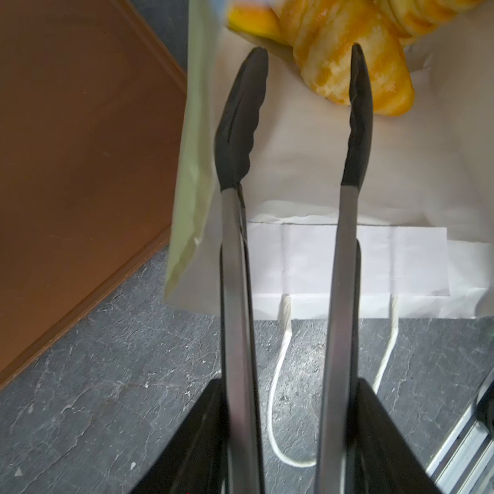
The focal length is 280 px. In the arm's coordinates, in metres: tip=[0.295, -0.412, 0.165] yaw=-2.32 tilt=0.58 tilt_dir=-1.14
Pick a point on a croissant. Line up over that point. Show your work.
Croissant: pixel (323, 26)
Where the gripper would land: (242, 313)
Gap right in the picture ≈ 0.050 m
Gap up in the picture ≈ 0.197 m
Picture right, in the arm's axes = (cos(yaw), sin(yaw)) = (cos(-2.32), sin(-2.32)) = (-0.681, -0.732)
Picture up, in the arm's axes = (-sin(yaw), cos(yaw)) = (0.732, -0.681)
Move = gap right × picture right + gap up × picture up = 0.050 × (-0.681, -0.732) + 0.197 × (0.732, -0.681) = (0.110, -0.171) m
Target = tip + move = (0.295, -0.412) + (0.110, -0.171) = (0.405, -0.583) m
Distance to move = √(0.110² + (-0.171)²) = 0.203 m
Lined up already (within 0.02 m)? 0.203 ≥ 0.02, so no
